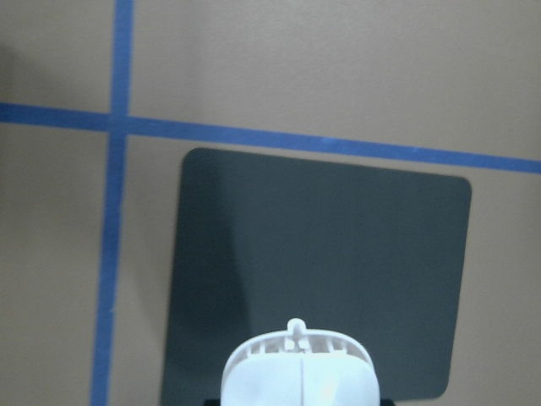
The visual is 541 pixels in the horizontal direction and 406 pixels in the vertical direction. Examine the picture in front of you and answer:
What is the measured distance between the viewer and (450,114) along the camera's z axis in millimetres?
277

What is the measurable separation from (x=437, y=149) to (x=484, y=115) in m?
0.047

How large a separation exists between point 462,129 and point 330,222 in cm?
12.1

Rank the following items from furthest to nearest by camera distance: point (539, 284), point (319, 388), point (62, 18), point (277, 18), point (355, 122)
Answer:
point (539, 284) > point (355, 122) > point (277, 18) > point (62, 18) > point (319, 388)

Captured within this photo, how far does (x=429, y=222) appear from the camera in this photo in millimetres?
280

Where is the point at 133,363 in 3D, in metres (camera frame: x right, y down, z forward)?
(-0.081, 0.093, 0.230)

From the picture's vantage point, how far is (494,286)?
0.301m

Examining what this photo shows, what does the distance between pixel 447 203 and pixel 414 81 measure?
8.9cm

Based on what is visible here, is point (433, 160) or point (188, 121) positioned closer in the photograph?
point (188, 121)

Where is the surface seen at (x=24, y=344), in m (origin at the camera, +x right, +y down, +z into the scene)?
(-0.134, 0.076, 0.213)

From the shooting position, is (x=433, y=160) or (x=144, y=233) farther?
(x=433, y=160)

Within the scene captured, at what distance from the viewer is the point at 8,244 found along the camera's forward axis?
8.15 inches

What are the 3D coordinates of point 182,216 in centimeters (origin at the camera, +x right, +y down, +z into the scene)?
(-5.2, 0.7, 23.1)

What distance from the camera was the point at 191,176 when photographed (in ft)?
0.756

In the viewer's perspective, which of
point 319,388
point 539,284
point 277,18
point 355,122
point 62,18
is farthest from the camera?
point 539,284

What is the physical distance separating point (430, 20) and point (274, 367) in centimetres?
24.8

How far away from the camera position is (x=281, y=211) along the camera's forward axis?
0.248 m

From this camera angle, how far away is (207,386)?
0.244 m

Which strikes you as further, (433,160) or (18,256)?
(433,160)

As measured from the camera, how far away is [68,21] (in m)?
0.206

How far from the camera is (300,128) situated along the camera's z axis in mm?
247

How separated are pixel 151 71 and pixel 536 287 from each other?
327 mm

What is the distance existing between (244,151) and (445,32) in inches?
6.51
